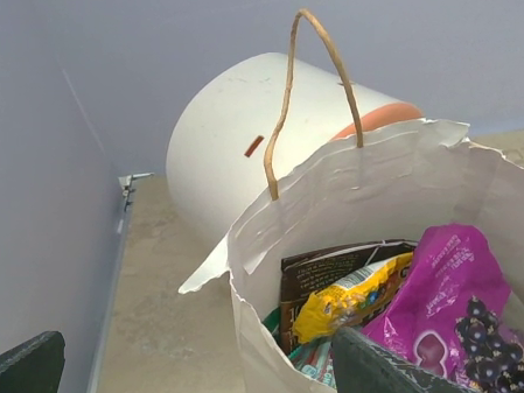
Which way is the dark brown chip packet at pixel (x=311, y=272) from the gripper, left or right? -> Right!
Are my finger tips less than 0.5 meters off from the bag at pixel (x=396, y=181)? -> Yep
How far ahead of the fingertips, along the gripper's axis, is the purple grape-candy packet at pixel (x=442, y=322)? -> Approx. 0.089 meters.
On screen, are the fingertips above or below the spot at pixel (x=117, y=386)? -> In the photo, the fingertips are above the spot at pixel (x=117, y=386).
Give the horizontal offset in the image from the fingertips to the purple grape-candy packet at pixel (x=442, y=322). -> 0.155 meters right, roughly.
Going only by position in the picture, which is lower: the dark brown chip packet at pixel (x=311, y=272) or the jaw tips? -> The jaw tips are lower in the picture.
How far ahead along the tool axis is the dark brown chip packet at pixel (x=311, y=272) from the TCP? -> Approx. 0.147 meters.
